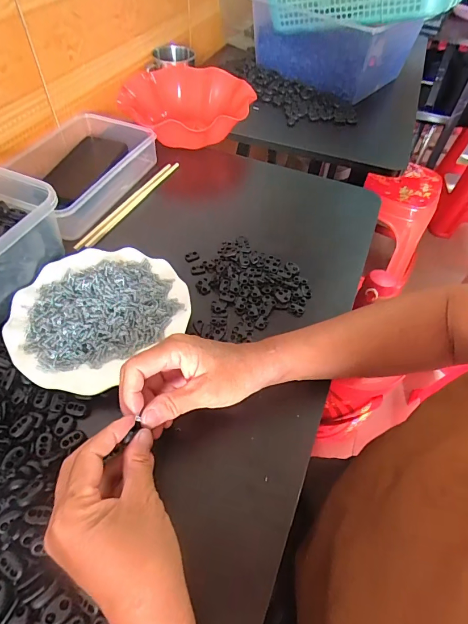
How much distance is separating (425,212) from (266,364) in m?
1.049

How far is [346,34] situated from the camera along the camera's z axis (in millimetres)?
694

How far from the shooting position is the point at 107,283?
0.407 m

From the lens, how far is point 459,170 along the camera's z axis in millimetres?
1816

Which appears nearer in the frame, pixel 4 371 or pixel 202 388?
pixel 202 388

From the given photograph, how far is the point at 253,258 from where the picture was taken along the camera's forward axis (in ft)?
1.565

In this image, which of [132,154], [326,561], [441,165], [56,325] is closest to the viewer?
[326,561]

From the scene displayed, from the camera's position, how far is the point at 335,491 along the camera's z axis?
0.375 m

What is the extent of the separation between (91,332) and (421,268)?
1680mm

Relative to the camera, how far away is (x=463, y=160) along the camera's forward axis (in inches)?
73.37

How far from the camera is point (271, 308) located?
0.433 m

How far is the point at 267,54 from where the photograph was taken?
2.755 feet

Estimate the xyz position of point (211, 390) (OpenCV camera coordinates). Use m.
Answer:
(-0.018, 0.064, 0.300)

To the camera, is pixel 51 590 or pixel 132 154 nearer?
pixel 51 590

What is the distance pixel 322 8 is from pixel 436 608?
0.916 meters

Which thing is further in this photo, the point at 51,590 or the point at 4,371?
the point at 4,371

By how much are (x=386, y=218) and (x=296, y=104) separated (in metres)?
0.542

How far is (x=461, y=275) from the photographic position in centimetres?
168.5

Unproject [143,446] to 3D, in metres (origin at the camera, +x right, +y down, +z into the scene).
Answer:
(-0.067, 0.100, 0.277)

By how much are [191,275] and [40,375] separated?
0.201 metres

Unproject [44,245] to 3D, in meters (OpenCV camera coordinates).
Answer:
(-0.228, -0.080, 0.447)

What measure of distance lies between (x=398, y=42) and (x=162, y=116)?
47.9 centimetres

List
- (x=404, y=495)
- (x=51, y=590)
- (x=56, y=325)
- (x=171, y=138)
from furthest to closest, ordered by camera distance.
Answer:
(x=171, y=138)
(x=56, y=325)
(x=404, y=495)
(x=51, y=590)
